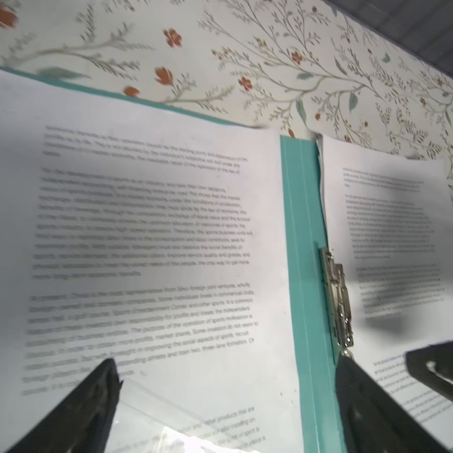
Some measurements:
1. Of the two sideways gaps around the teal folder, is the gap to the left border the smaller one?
no
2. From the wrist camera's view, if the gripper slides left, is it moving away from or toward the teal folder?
away from
